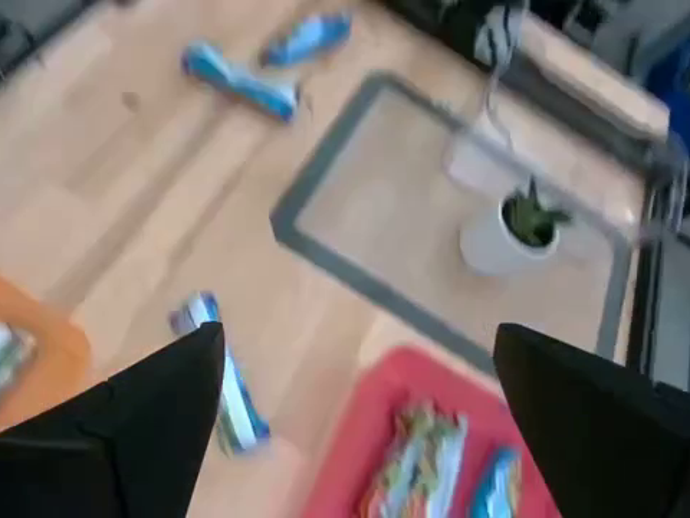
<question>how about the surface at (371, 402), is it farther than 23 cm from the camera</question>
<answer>Yes</answer>
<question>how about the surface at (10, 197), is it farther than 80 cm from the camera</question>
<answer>No</answer>
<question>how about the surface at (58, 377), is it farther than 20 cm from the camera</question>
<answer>Yes</answer>
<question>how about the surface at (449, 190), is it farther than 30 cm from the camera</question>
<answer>Yes</answer>
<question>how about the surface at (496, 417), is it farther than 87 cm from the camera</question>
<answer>No</answer>
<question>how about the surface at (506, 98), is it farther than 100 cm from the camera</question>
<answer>No</answer>
